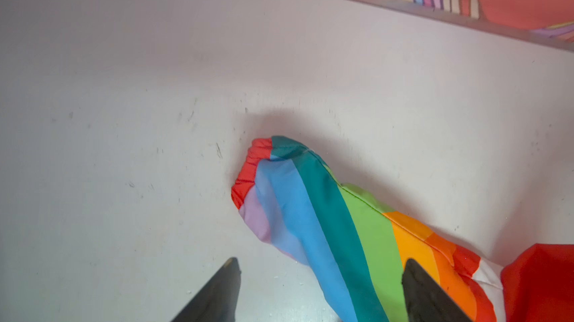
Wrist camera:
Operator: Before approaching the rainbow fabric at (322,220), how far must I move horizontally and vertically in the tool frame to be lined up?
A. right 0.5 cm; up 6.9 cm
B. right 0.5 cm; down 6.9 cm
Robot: B. right 0.5 cm; down 6.9 cm
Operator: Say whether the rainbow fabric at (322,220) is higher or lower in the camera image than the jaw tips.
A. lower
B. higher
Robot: B. higher
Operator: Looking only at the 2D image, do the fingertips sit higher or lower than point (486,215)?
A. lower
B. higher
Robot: A. lower
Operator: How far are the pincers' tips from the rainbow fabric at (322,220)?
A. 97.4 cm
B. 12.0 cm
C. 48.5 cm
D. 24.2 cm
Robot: B. 12.0 cm
